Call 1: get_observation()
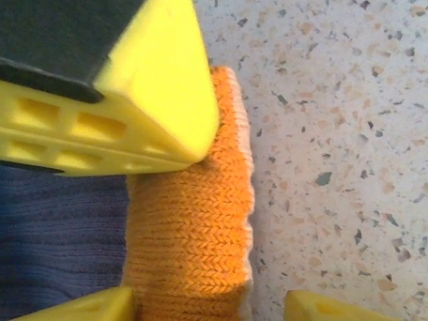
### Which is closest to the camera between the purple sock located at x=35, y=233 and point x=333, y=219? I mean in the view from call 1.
point x=333, y=219

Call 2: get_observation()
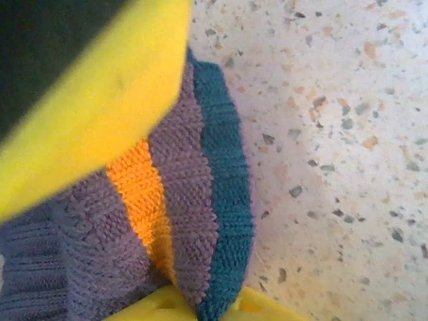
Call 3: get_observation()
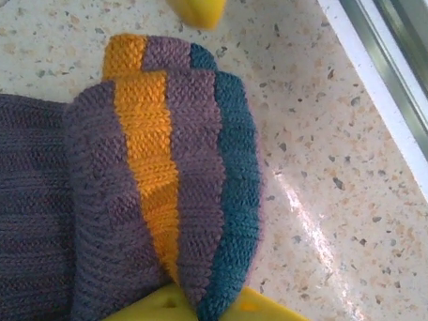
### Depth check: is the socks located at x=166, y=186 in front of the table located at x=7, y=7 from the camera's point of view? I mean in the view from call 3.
yes

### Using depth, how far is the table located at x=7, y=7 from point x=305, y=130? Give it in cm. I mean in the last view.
11.2

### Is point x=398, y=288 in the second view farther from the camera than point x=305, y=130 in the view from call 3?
no

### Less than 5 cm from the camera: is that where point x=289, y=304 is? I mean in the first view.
no

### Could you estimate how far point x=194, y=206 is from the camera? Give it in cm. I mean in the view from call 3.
7.6

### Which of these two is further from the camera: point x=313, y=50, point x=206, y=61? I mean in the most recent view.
point x=313, y=50

